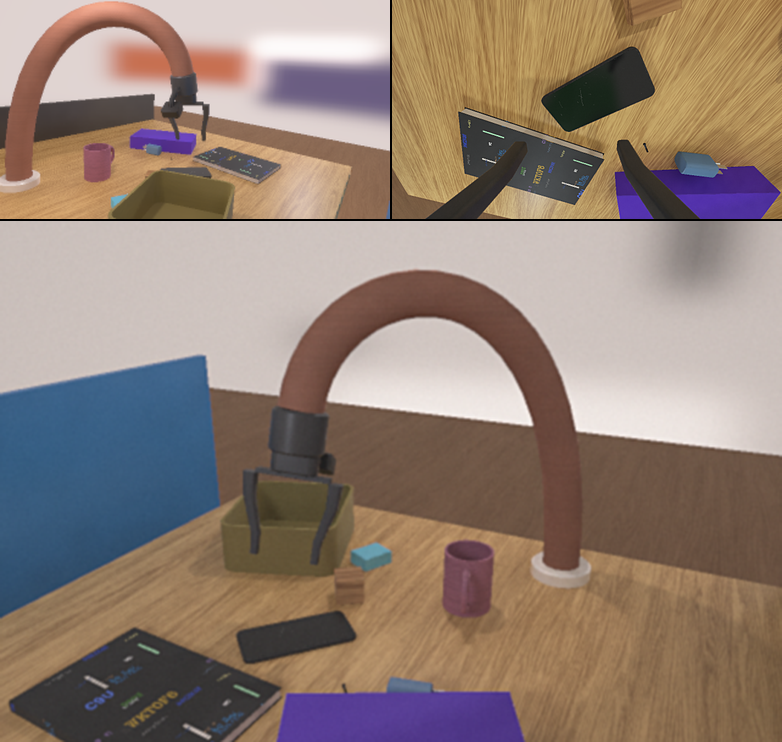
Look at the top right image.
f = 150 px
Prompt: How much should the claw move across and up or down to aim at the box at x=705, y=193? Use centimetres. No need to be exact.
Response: 19 to the right; 13 down

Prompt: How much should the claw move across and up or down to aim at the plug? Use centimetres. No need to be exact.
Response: 18 to the right; 9 down

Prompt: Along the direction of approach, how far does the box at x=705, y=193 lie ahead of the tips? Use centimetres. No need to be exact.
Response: 7

